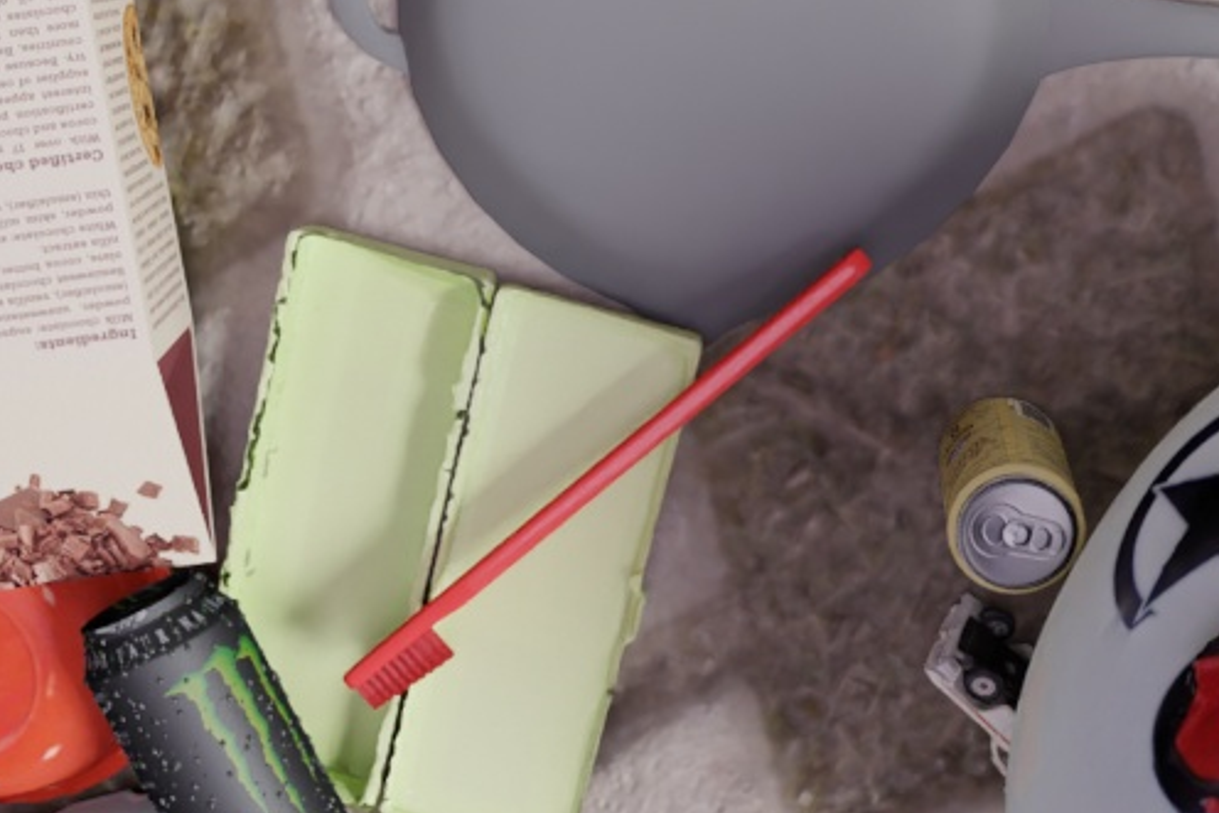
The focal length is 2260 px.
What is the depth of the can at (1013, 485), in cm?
66.3
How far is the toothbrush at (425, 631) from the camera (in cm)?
68.4
